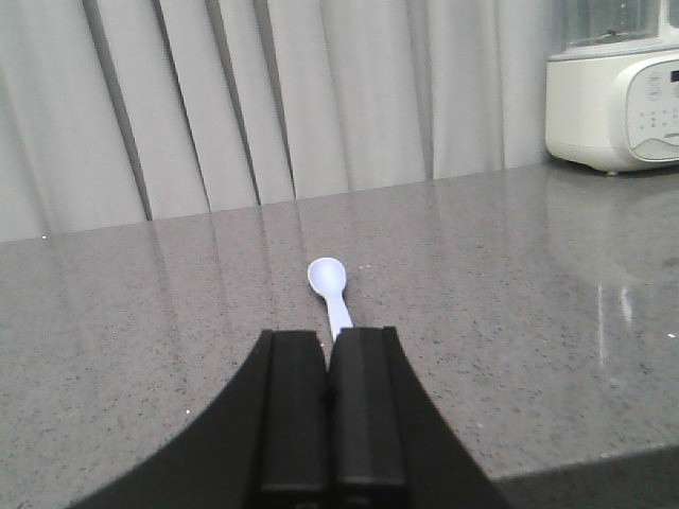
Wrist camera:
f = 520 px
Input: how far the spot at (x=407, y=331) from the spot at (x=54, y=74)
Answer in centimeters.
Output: 68.7
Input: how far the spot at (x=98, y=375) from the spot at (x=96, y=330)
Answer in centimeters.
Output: 9.1
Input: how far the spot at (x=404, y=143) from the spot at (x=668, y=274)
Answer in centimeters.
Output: 48.4
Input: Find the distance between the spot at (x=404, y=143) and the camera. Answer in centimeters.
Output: 87.1
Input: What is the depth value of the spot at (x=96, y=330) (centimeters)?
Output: 49.9
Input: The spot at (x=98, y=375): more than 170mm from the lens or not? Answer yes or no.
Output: Yes
